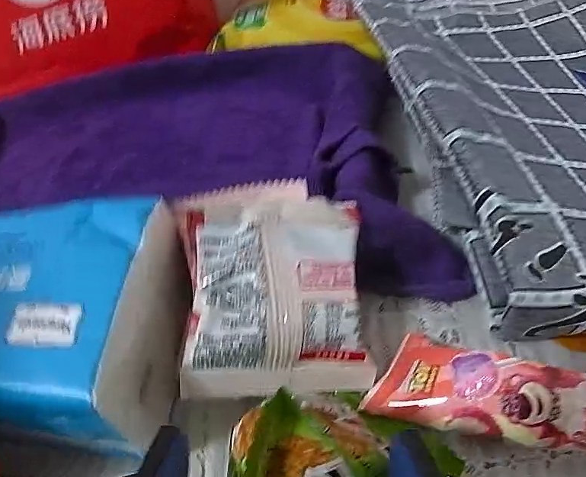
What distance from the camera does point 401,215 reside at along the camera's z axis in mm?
187

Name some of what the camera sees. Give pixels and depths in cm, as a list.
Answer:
- white sachet pack (270, 304): 15.0 cm
- purple towel (164, 136): 30.9 cm
- pink strawberry-bear packet (529, 403): 12.7 cm
- blue tissue pack (4, 319): 13.0 cm

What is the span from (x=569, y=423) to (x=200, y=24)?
36.6 centimetres

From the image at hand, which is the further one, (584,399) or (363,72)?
(363,72)

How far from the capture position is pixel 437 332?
0.178 metres

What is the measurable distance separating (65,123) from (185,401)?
0.292 meters

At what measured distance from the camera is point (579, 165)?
0.211 metres

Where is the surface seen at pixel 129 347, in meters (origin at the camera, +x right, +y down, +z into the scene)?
(-0.051, 0.033, 0.136)

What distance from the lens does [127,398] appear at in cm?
13.1

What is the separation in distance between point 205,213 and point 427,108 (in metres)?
0.120

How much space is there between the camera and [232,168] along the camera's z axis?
26.7 centimetres

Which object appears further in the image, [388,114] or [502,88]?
[388,114]

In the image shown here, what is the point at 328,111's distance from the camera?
27.3cm

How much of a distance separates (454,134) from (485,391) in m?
0.114

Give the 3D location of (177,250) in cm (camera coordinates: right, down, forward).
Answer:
(-4.5, 0.4, 17.9)

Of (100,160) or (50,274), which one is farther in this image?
(100,160)

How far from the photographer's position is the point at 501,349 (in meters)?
0.169

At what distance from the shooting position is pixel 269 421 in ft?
0.319
